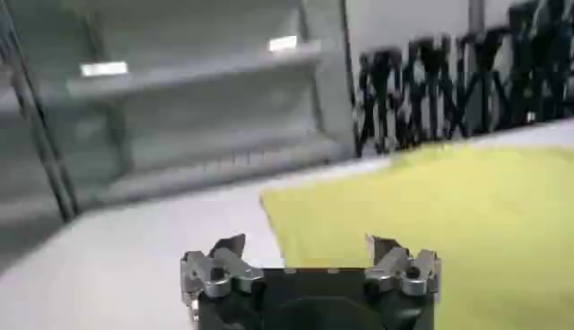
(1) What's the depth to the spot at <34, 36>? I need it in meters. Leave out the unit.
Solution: 0.89
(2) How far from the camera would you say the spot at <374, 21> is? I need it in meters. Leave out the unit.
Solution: 1.57
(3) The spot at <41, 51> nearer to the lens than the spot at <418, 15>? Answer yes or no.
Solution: yes
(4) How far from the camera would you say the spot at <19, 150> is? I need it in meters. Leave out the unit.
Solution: 0.94
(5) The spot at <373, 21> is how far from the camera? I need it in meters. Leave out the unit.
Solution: 1.57
